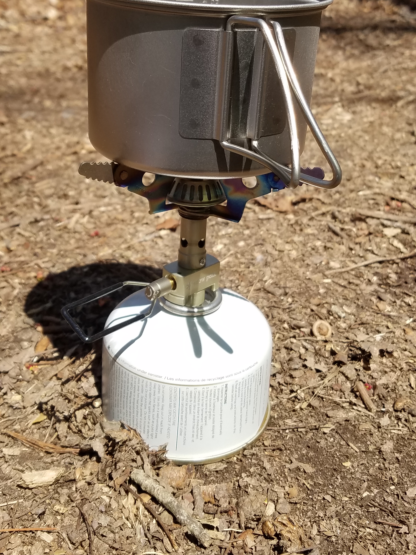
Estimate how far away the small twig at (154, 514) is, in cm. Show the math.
Endpoints: (126, 483), (178, 548)
Physical size ≈ 3.7 cm
Apparent size = √((178 − 126)² + (548 − 483)²) = 83 px
Focal length ≈ 660 px
Depth = focal length × physical size / apparent size = 660 × 3.7 / 83 = 29.4 cm
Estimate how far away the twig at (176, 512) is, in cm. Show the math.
Endpoints: (134, 470), (210, 542)
Physical size ≈ 4.6 cm
Apparent size = √((210 − 134)² + (542 − 470)²) = 105 px
Depth = focal length × physical size / apparent size = 660 × 4.6 / 105 = 28.9 cm
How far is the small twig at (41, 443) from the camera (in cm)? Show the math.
Endpoints: (3, 433), (79, 453)
Physical size ≈ 4.0 cm
Apparent size = √((79 − 3)² + (453 − 433)²) = 79 px
Depth = focal length × physical size / apparent size = 660 × 4.0 / 79 = 33.4 cm
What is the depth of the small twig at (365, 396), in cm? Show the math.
Endpoints: (356, 381), (374, 411)
Physical size ≈ 2.0 cm
Apparent size = √((374 − 356)² + (411 − 381)²) = 35 px
Depth = focal length × physical size / apparent size = 660 × 2.0 / 35 = 37.7 cm
